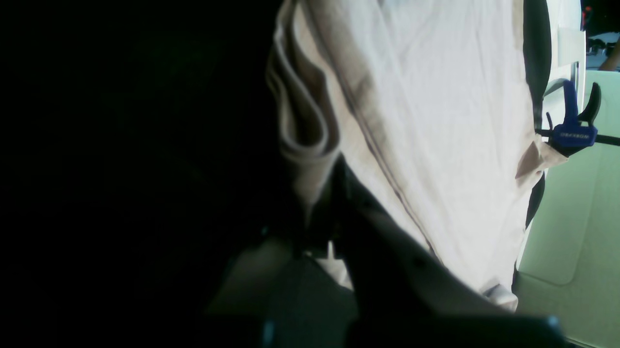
1. Pixel [171, 69] is it farther from camera than the blue clamp near [574, 133]? (yes/no)
no
2. Estimate, in the real 3D scene, the distance from pixel [583, 136] to the blue clamp near [574, 133].
roughly 13 mm
3. Give the depth of pixel [161, 50] relative to the camera.
roughly 77 mm
4. If I'm looking through this camera, how far away is pixel [148, 64]?
roughly 76 mm
5. Any idea how far pixel [161, 50] is from pixel [171, 69]?
roughly 6 mm
6. Is pixel [161, 39] nearer to the point the photo was taken from than pixel [584, 280]? (yes/no)
yes
7. Depth estimate for pixel [583, 136], please.
roughly 415 mm
